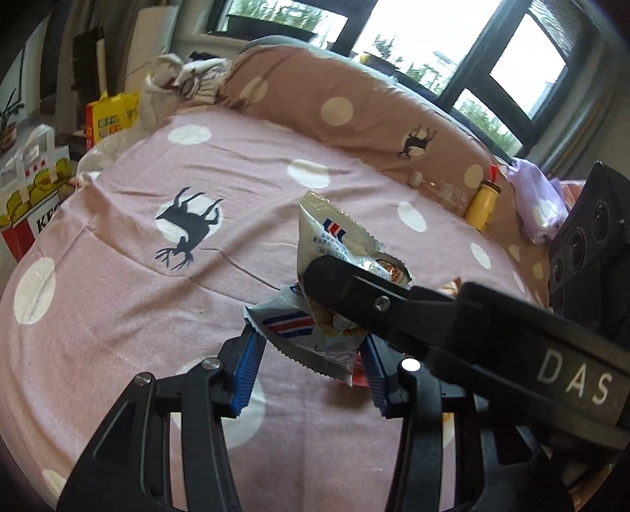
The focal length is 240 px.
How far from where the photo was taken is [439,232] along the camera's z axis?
1.344ft

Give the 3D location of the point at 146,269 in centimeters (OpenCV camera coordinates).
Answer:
(-14.1, 1.0, 16.6)

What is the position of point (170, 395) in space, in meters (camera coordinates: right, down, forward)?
(-0.048, 0.046, 0.060)

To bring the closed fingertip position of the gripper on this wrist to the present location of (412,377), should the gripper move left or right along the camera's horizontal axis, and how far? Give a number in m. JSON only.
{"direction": "right", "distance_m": 0.032}

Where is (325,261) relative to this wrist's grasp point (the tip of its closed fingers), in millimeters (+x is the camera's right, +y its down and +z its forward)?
(4, -33, -36)

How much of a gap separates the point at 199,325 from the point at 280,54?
53.7 cm

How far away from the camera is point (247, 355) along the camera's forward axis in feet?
0.270

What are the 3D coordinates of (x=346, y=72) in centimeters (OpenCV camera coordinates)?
(6.8, -40.7, 41.3)

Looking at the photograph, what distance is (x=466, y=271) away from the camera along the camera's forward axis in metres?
0.367

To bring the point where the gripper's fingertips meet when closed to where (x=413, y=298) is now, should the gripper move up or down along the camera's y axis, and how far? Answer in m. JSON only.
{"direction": "up", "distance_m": 0.022}

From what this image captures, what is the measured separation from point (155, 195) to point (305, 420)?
25.7 centimetres

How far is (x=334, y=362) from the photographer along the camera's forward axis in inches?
4.03

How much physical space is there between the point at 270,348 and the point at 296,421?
61 millimetres

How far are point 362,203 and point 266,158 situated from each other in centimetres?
15.8

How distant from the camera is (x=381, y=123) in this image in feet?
1.545

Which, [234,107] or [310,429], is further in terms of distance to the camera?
[234,107]

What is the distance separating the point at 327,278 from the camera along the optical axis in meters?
0.091

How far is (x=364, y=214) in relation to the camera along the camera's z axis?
0.340 metres

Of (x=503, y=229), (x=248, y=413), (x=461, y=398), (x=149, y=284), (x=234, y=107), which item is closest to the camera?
(x=461, y=398)

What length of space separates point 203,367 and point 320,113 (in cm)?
52.7

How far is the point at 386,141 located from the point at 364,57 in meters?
0.802

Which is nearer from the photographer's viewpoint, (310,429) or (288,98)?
(310,429)

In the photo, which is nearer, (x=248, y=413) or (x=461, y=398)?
(x=461, y=398)

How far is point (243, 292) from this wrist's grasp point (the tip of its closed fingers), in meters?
0.090

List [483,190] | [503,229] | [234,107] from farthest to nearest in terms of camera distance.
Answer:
[503,229] > [483,190] > [234,107]

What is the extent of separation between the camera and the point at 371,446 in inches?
5.79

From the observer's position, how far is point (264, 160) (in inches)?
12.78
